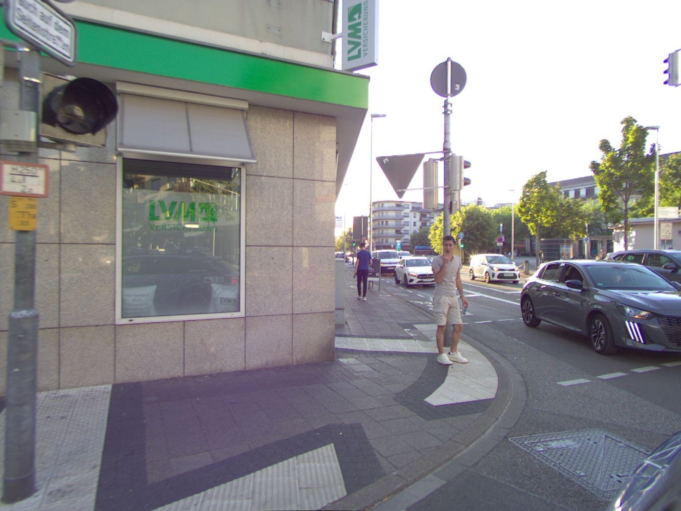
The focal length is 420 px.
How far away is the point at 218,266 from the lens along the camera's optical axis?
5132mm

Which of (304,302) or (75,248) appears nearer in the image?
(75,248)

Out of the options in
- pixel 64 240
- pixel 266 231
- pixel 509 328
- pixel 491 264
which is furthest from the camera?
pixel 491 264

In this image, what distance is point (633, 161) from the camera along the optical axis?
2190cm

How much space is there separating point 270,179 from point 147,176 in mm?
5962

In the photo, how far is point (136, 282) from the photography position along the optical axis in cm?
474

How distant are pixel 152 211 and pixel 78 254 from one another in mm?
886

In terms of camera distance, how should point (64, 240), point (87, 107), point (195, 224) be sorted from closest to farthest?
point (87, 107) < point (64, 240) < point (195, 224)

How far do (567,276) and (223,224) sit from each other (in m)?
6.90

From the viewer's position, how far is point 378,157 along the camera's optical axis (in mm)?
7378

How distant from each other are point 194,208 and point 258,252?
3.07ft

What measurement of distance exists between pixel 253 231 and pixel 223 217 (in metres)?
0.41

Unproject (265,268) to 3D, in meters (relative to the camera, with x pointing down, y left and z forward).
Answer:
(0.17, 0.97, 5.38)

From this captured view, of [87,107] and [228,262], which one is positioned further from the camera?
[228,262]

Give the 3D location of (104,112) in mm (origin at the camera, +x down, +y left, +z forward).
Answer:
(-915, 1569, 2712)

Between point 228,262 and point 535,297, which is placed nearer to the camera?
point 228,262

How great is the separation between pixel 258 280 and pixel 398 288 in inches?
542

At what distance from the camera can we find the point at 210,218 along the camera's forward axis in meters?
5.10

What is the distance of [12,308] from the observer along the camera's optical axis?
414 cm

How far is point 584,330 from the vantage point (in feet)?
24.8

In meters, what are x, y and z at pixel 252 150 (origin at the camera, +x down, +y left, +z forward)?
(-1.28, 1.12, 5.29)

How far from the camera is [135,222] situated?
4.69 metres

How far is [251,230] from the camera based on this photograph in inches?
208
